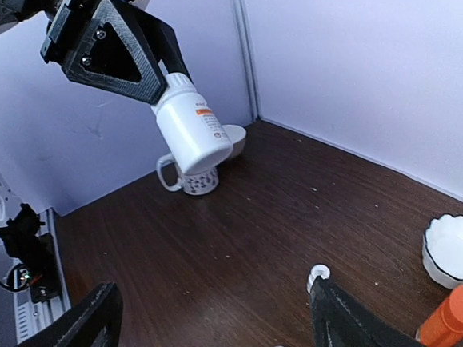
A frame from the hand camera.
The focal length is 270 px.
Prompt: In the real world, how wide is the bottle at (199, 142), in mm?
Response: 30 mm.

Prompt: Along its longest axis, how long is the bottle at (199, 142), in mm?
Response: 51 mm.

